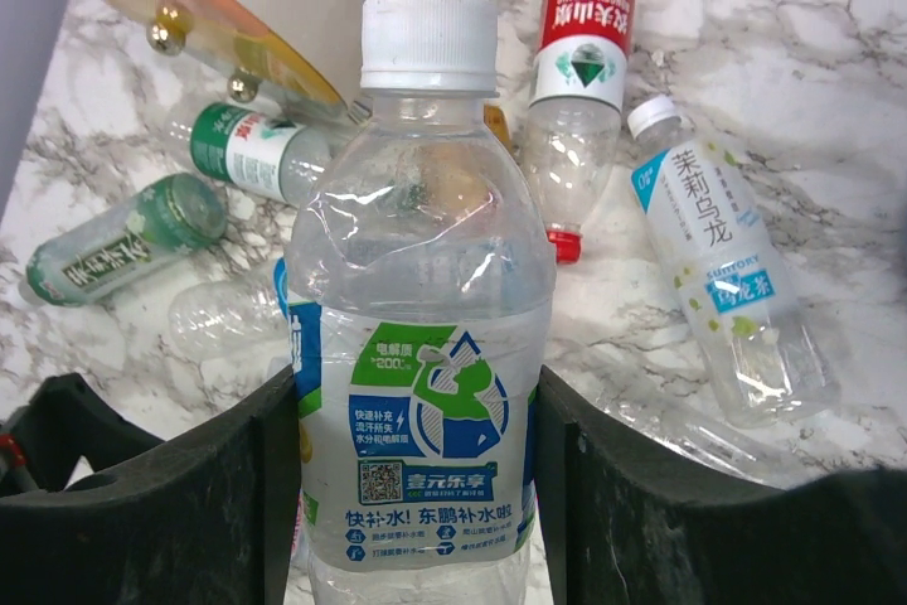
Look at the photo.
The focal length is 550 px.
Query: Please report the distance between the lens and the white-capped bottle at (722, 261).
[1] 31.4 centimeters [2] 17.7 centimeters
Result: 1
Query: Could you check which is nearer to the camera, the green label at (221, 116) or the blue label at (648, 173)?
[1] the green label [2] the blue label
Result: 2
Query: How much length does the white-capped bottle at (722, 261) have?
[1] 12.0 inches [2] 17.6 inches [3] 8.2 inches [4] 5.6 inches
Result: 3
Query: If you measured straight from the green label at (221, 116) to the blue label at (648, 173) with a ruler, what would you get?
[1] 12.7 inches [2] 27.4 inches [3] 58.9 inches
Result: 1
